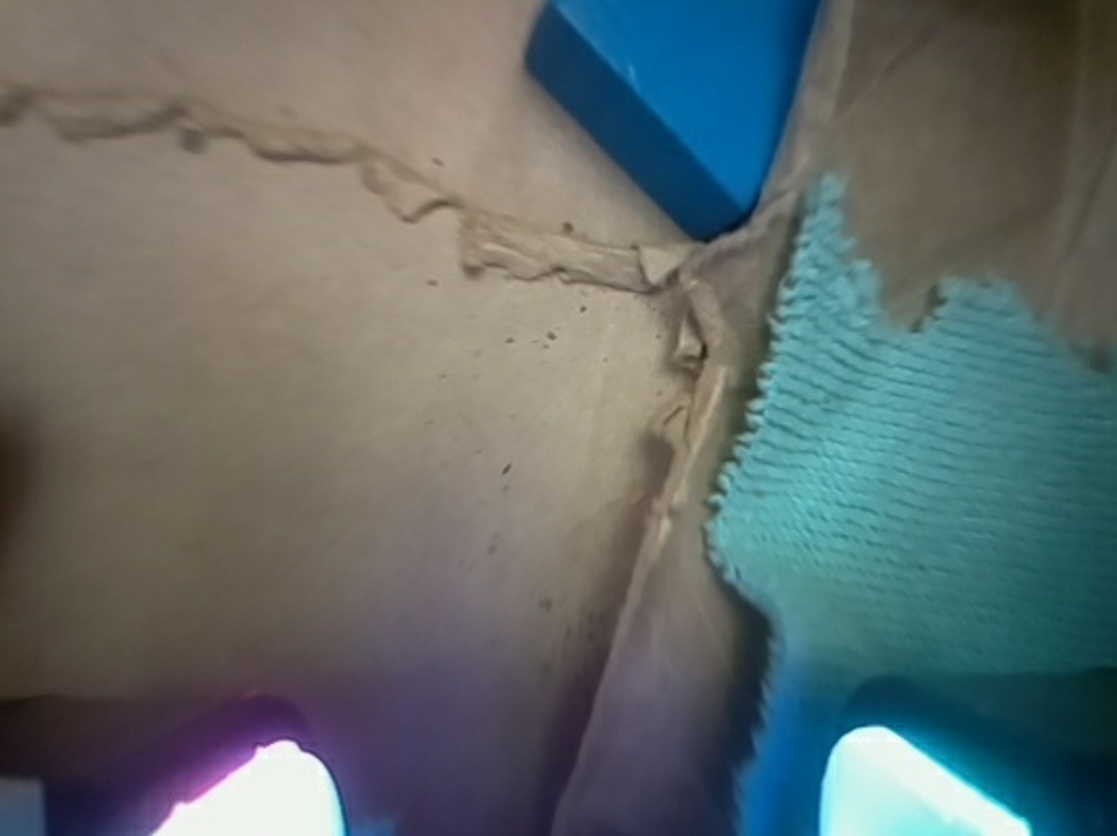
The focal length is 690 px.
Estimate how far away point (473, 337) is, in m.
0.084
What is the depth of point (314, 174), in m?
0.076
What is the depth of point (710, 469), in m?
0.084
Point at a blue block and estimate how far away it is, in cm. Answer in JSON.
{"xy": [680, 78], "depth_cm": 6.8}
